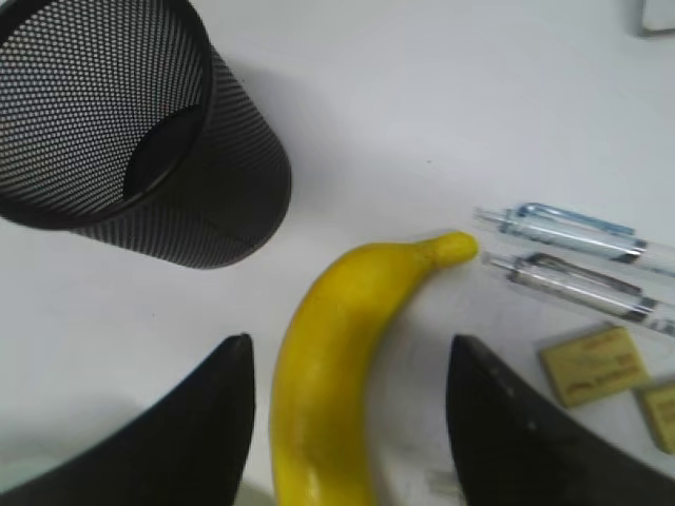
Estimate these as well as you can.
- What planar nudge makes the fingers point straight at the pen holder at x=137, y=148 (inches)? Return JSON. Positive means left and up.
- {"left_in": 3.8, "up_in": 1.1}
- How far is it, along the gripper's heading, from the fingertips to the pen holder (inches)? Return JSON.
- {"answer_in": 5.5}
